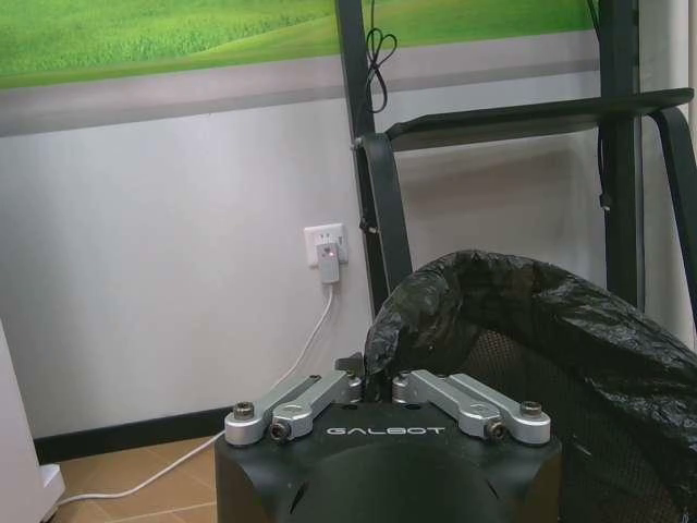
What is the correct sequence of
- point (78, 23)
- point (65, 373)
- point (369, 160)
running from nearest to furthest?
point (369, 160)
point (78, 23)
point (65, 373)

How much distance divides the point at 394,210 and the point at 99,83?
25.33 inches

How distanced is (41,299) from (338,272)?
616 millimetres

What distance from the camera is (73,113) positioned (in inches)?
32.77

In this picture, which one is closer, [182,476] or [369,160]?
[369,160]

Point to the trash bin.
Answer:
(543, 327)

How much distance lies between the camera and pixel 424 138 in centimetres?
70.1

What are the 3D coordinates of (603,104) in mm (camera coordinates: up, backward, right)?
(249, -644, 384)

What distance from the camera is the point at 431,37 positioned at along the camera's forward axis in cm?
88.4

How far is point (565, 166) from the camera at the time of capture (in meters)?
0.960

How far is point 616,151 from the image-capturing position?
849mm

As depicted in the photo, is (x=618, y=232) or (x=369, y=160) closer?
(x=369, y=160)

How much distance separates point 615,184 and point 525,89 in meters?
0.276

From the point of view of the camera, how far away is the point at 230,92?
85.7cm

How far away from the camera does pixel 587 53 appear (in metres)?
0.927

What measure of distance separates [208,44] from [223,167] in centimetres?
23.9

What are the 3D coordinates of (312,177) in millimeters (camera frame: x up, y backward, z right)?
(191, -901, -80)

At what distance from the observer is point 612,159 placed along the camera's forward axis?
2.808ft

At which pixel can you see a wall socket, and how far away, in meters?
(327, 244), 0.896 meters
